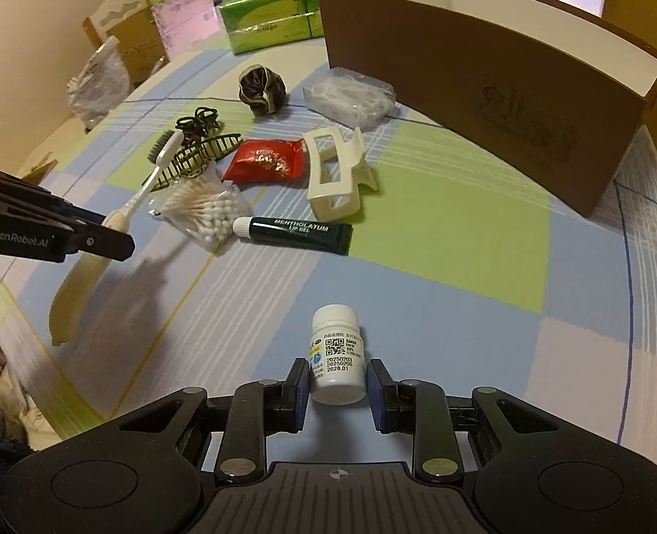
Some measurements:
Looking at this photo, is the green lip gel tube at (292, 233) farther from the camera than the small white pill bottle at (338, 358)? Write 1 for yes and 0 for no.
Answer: 1
